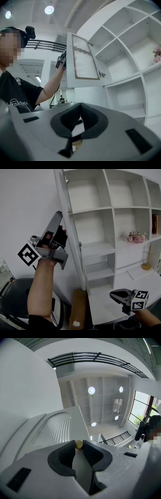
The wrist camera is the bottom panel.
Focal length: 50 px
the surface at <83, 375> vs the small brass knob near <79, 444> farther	surface at <83, 375>
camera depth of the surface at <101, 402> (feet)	15.2
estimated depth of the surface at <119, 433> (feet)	15.5
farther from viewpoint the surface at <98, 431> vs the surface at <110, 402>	surface at <98, 431>
